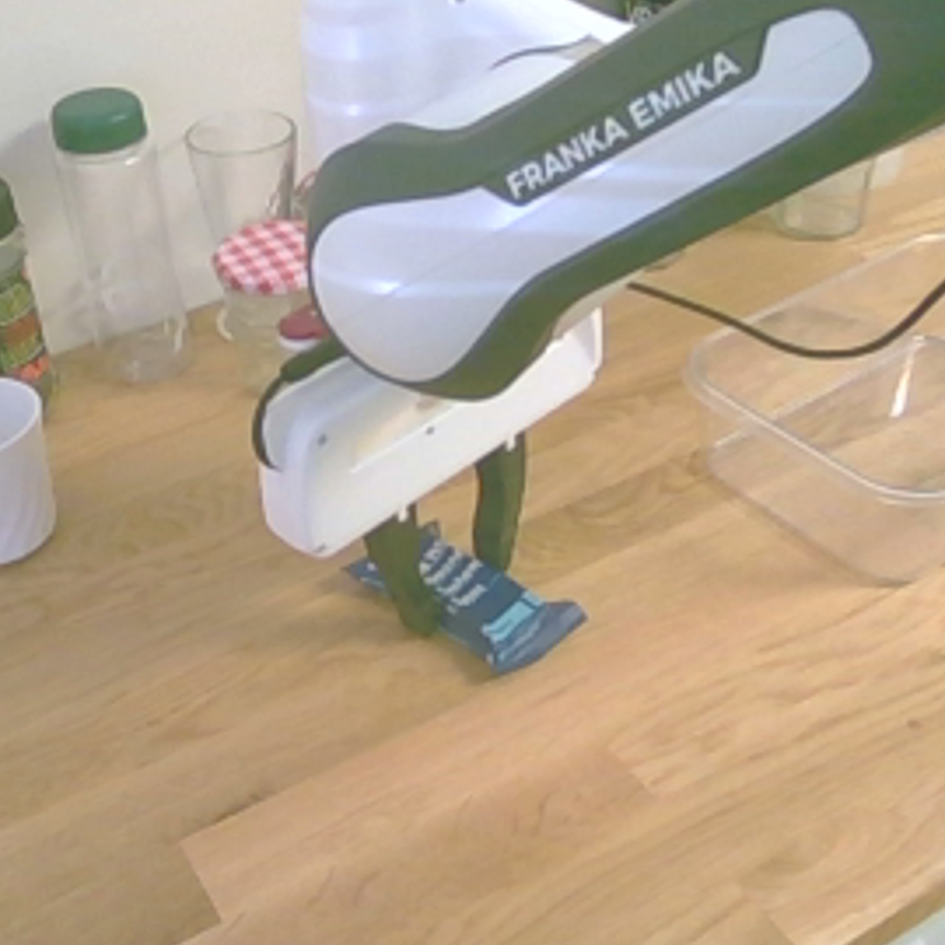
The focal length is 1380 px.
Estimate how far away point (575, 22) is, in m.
0.51
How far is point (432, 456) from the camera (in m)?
0.65
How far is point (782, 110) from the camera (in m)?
0.36
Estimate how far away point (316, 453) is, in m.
0.60
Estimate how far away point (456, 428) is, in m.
0.66
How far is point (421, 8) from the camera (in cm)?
51.8
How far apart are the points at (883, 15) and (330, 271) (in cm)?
19.6
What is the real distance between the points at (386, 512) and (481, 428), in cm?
6.4
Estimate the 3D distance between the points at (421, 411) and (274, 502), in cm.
8.0
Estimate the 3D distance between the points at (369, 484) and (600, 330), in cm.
15.3
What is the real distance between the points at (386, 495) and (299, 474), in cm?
5.6
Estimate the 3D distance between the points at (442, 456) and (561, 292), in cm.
23.8
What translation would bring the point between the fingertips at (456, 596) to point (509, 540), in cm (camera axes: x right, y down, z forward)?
2.7, -3.0, -0.7
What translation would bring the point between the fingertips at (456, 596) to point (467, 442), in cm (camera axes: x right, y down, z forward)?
0.1, -8.2, -7.5
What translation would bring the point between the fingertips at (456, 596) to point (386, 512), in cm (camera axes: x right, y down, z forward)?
-3.8, -4.9, -9.3
